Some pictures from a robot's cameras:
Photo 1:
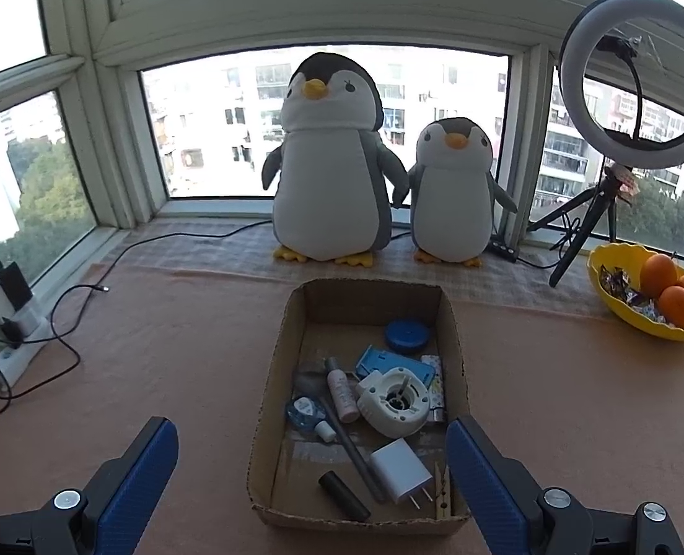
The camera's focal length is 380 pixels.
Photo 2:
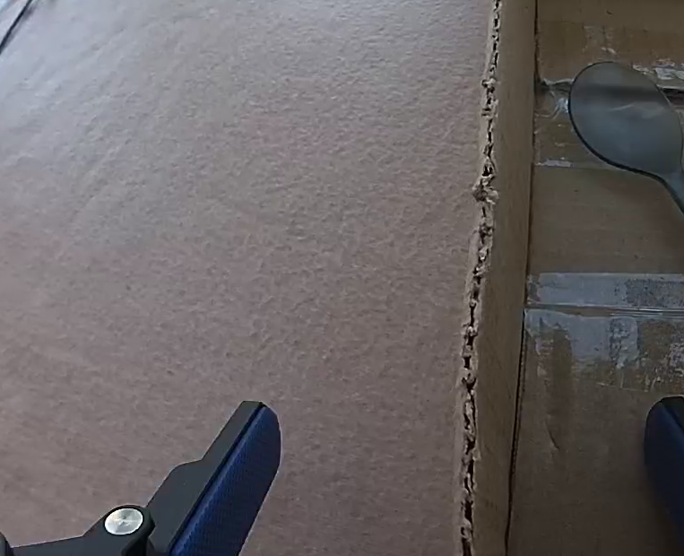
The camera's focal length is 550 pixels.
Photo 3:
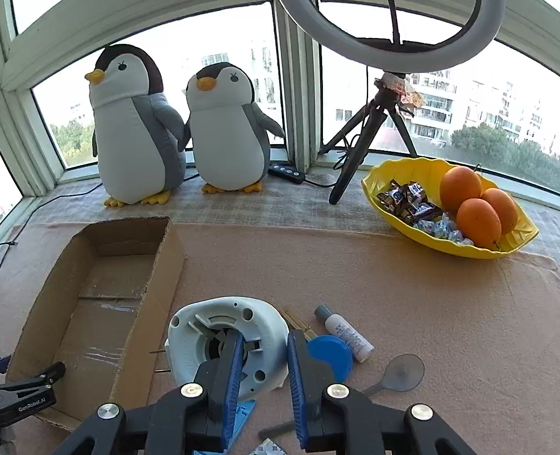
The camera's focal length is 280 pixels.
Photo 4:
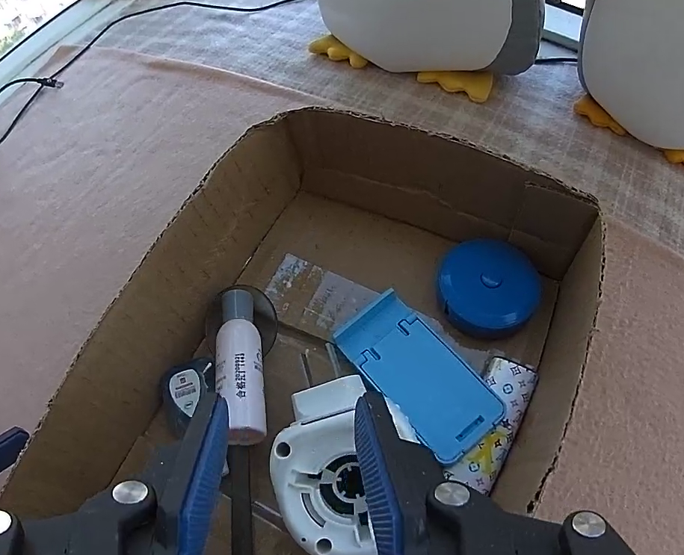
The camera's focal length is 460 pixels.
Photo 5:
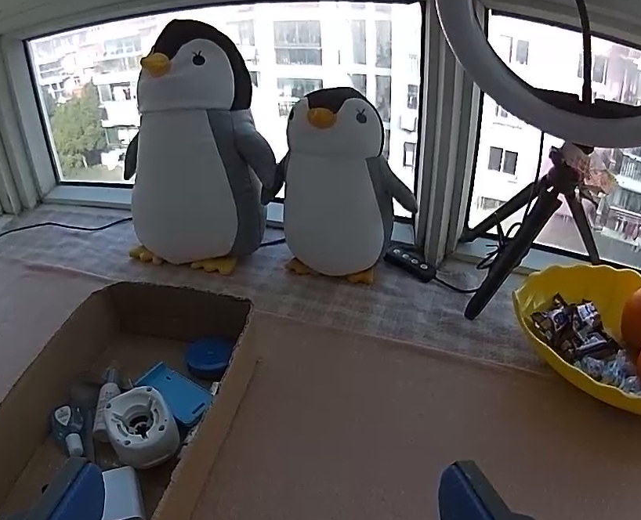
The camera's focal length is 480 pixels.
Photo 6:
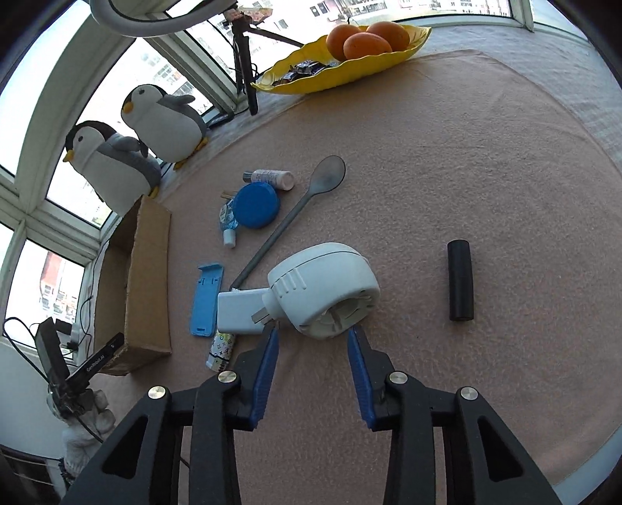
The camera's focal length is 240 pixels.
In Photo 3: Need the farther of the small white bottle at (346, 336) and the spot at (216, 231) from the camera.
The spot at (216, 231)

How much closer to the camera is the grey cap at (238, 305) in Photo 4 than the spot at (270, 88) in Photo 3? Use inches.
9.3in

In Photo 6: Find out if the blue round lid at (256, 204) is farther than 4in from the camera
Yes

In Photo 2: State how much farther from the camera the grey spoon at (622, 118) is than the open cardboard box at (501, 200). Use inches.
About 2.5in

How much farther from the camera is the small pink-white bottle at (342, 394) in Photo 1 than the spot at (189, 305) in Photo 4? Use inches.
5.5in

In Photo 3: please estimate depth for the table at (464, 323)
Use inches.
About 9.9in

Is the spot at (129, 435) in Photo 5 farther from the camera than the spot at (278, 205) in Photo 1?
No

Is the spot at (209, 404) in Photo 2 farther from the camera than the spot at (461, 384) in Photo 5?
No

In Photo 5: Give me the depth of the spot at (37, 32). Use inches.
About 24.1in

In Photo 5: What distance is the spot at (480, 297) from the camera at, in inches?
About 19.5in

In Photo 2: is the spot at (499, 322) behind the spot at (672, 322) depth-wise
No

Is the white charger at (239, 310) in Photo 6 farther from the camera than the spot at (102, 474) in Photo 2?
Yes

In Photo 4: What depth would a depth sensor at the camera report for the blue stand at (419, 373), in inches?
About 7.4in

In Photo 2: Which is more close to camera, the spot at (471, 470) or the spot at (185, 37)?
The spot at (471, 470)

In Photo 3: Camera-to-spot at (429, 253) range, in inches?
About 13.1in

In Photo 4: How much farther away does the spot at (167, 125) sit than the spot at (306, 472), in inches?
About 7.1in

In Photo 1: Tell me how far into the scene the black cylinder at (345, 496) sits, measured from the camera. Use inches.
About 10.5in

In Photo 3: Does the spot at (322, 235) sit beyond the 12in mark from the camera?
Yes

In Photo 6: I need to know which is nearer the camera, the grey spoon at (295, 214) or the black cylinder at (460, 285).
The black cylinder

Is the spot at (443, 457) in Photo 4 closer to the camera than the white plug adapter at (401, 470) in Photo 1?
Yes

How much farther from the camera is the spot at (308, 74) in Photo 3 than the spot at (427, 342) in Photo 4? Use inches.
7.5in

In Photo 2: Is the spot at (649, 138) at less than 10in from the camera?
Yes

